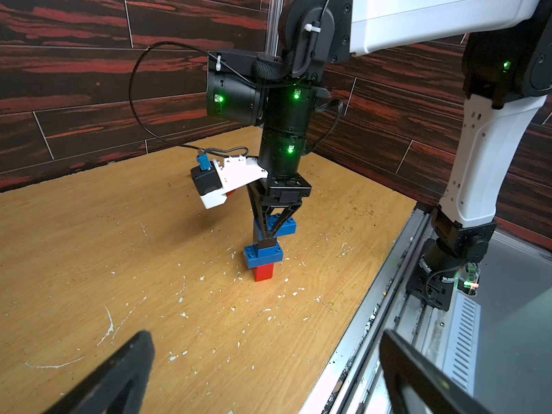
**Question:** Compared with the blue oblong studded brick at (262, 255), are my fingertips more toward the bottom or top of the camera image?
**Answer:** Bottom.

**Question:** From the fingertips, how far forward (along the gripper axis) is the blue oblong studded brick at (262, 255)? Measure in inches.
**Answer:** 9.7 in.

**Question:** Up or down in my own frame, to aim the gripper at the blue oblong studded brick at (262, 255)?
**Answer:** Down.

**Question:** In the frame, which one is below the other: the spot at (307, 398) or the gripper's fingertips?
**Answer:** The spot at (307, 398).

